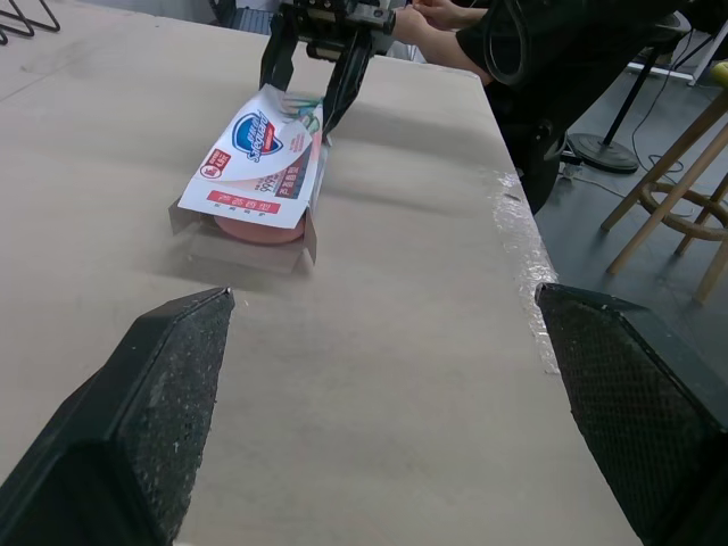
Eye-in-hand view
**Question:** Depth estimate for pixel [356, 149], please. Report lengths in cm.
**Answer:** roughly 35.9 centimeters

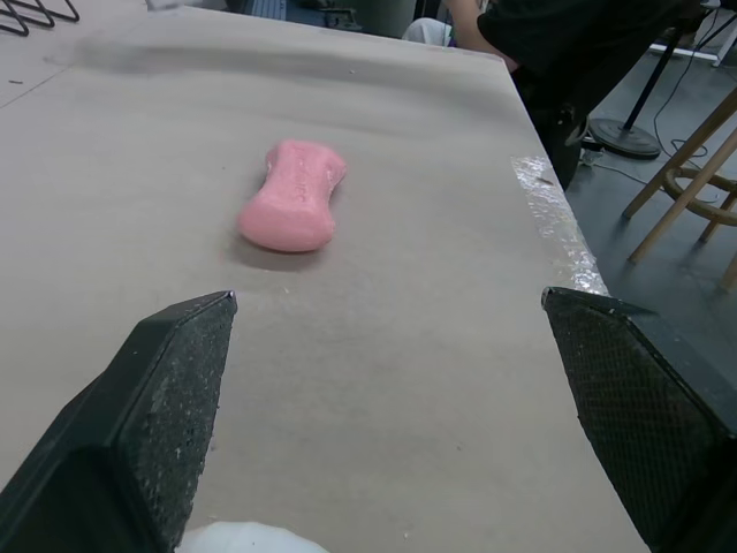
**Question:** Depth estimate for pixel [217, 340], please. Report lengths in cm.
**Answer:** roughly 8.9 centimeters

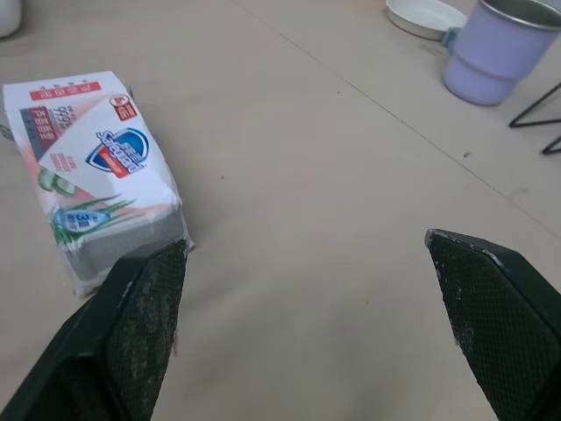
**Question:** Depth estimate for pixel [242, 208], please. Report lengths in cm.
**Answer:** roughly 19.7 centimeters

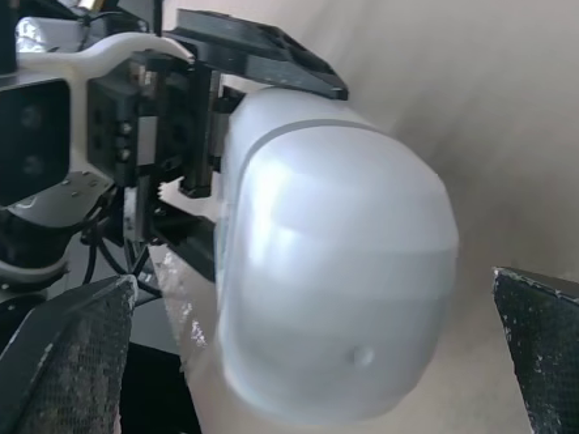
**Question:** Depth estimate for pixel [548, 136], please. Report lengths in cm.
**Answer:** roughly 16.7 centimeters

